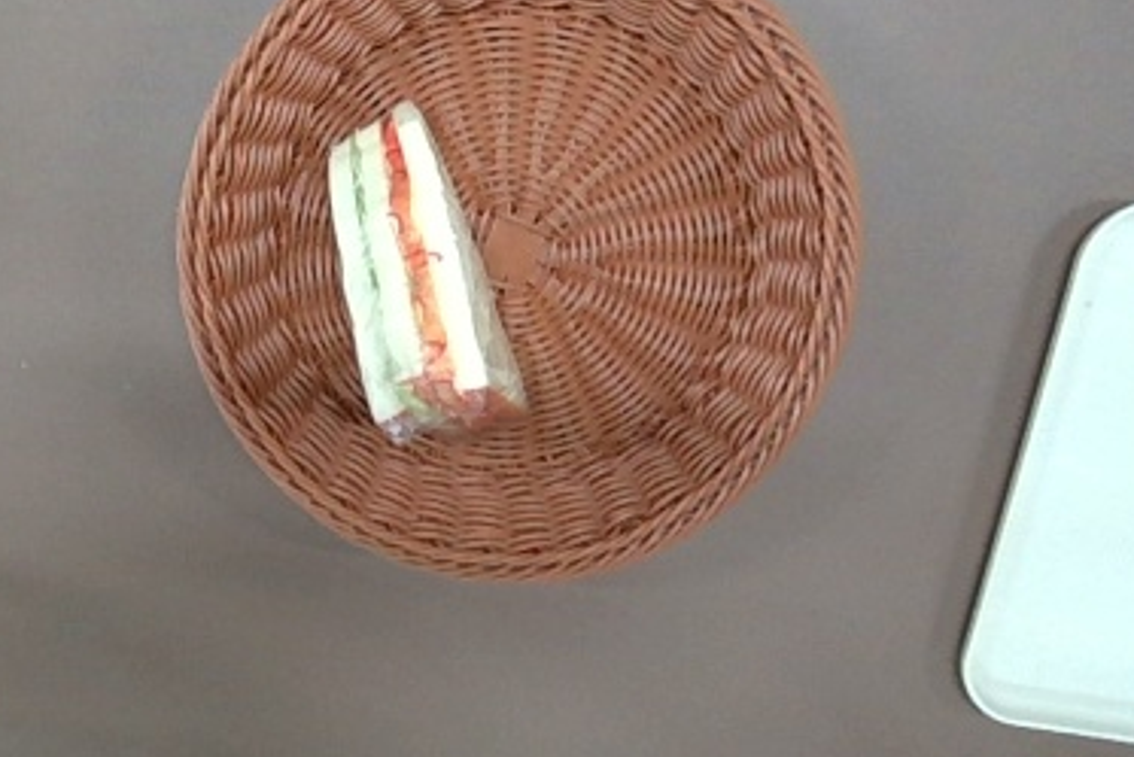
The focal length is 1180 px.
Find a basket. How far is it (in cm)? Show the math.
Pixel: (706, 144)
Edge pixels: (177, 240), (855, 240)
Span in the image = 855 - 177 = 678 px
True span ≈ 29.0 cm
Distance from the camera = focal length * true span / span in the image = 1180 * 29.0 / 678 = 50.5 cm
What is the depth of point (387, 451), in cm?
57.2
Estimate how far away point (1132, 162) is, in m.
0.54
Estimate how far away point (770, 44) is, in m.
0.48
